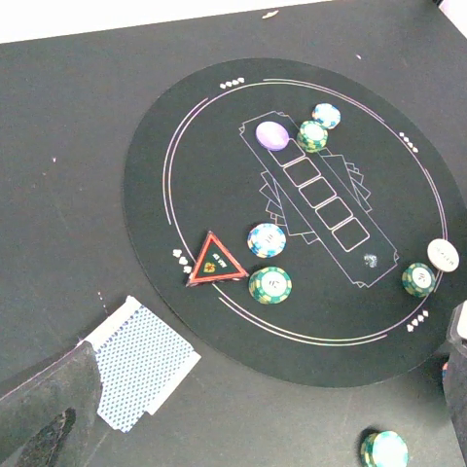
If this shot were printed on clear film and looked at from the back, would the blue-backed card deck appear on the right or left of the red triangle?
right

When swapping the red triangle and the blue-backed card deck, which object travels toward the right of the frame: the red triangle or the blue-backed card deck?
the blue-backed card deck

